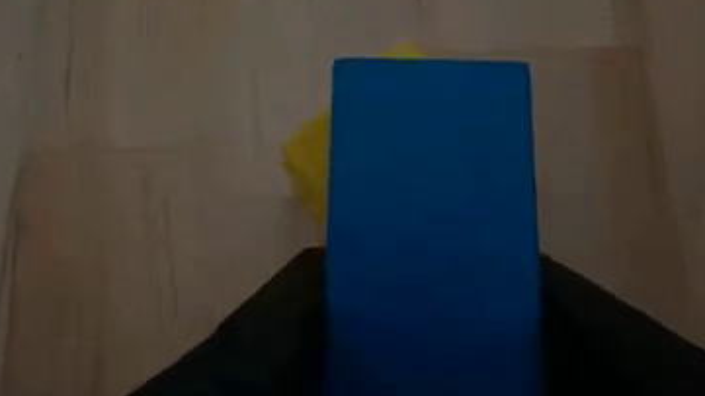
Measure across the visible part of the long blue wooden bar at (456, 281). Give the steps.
Actual span: about 3.0 cm
Opposite edges: (327, 281), (539, 281)
Apparent span = 539 - 327 = 212 px
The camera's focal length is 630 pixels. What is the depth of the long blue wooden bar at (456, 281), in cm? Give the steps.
Distance from the camera = focal length * actual span / apparent span = 630 * 3.0 / 212 = 8.9 cm
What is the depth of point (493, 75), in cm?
9.8
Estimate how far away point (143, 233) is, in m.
0.133
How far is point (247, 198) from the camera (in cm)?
13.6
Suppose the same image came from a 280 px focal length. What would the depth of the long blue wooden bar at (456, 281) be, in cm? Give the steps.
Distance from the camera = focal length * actual span / apparent span = 280 * 3.0 / 212 = 4.0 cm
